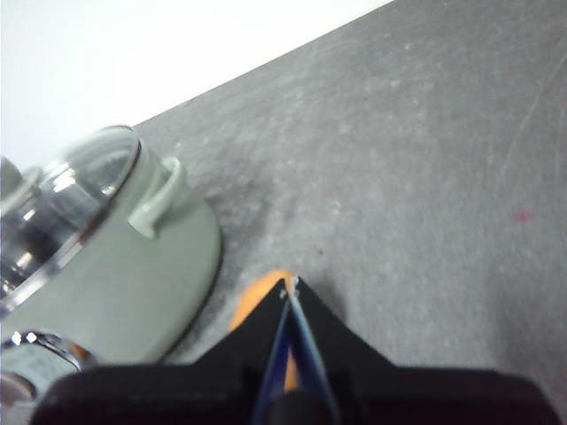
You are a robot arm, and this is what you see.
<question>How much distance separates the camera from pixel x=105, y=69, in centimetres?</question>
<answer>~88.0 centimetres</answer>
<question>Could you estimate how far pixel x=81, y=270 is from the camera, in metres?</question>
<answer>~0.289 metres</answer>
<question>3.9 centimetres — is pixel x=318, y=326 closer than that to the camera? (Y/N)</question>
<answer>N</answer>
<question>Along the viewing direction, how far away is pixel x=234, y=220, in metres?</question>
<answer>~0.466 metres</answer>
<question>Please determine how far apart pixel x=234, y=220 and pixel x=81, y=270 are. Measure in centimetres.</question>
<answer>~19.9 centimetres</answer>
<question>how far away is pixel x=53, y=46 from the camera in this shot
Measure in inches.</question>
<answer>~33.7 inches</answer>
